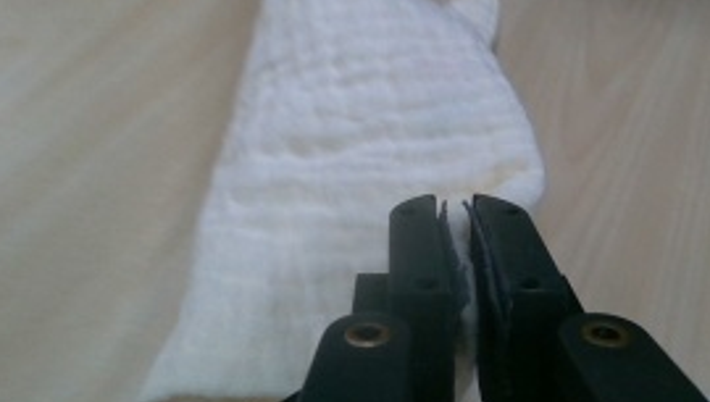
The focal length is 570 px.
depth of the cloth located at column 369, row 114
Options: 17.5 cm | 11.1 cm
17.5 cm
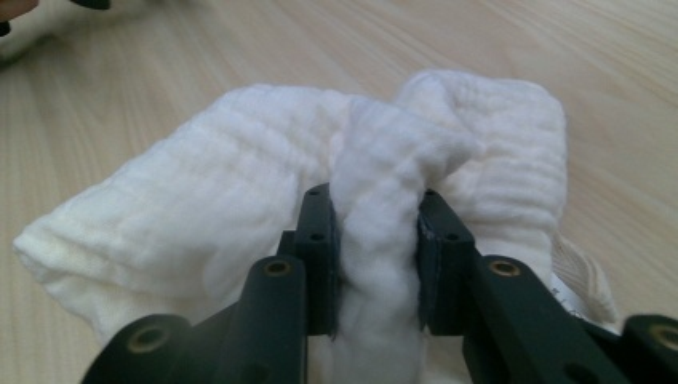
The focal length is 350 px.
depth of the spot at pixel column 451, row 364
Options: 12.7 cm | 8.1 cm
8.1 cm
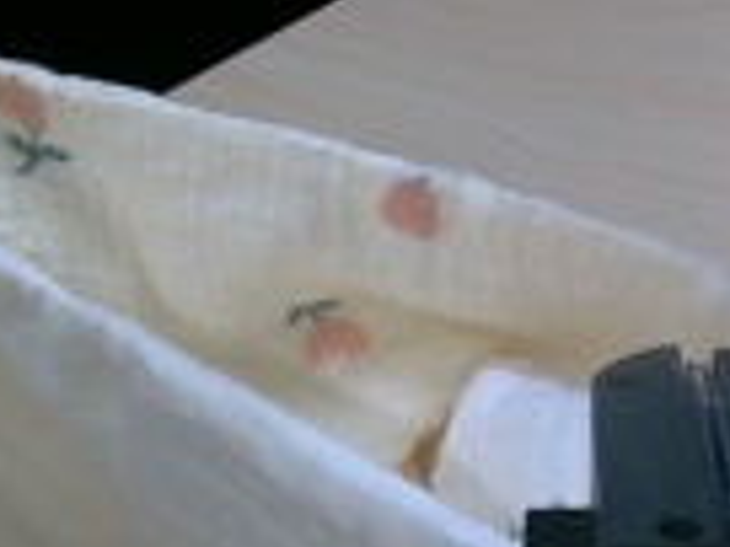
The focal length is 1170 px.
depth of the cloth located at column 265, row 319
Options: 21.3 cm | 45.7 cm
21.3 cm
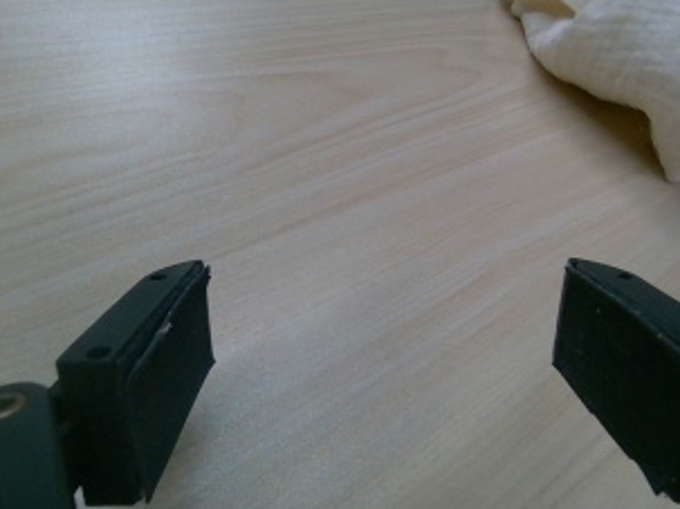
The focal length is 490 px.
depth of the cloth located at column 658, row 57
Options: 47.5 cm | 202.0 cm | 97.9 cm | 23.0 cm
23.0 cm
